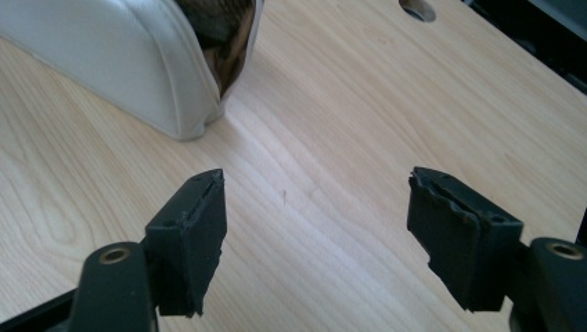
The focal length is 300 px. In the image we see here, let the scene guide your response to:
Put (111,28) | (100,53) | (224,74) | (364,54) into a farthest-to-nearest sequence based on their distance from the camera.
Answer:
(364,54), (224,74), (100,53), (111,28)

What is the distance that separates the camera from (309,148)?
21.7 cm

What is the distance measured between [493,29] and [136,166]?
438mm

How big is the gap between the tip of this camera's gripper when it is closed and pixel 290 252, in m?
0.080

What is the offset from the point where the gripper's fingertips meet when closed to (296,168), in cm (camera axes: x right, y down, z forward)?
(-0.6, -0.5, 9.4)

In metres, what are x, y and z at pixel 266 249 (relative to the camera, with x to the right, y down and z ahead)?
(-0.015, 0.049, 0.175)

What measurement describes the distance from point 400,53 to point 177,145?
9.29 inches

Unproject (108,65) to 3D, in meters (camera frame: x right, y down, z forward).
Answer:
(-0.094, -0.051, 0.153)

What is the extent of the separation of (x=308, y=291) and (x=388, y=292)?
51 mm

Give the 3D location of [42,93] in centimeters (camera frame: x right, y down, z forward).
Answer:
(-15.4, -4.4, 18.3)

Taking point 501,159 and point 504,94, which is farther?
point 504,94

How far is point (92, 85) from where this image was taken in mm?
184

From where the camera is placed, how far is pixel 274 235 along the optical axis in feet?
0.592

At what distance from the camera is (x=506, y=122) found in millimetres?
295

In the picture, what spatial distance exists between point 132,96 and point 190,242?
133 mm

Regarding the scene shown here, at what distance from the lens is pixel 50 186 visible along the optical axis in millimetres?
160

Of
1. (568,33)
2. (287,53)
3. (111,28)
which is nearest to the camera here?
(111,28)

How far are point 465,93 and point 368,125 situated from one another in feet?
0.432

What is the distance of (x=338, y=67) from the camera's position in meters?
0.267

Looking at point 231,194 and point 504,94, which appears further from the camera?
point 504,94

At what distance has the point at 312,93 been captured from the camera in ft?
0.798

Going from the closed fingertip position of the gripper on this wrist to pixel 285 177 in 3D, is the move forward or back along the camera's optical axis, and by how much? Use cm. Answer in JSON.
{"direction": "forward", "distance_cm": 8.8}

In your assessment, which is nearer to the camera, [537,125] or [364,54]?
[364,54]

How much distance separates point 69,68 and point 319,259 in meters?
0.189

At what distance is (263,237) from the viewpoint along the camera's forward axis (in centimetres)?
17.8

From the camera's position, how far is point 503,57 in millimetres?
353

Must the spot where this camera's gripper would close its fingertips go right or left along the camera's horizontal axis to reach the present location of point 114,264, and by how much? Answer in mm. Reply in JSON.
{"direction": "left", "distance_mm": 46}
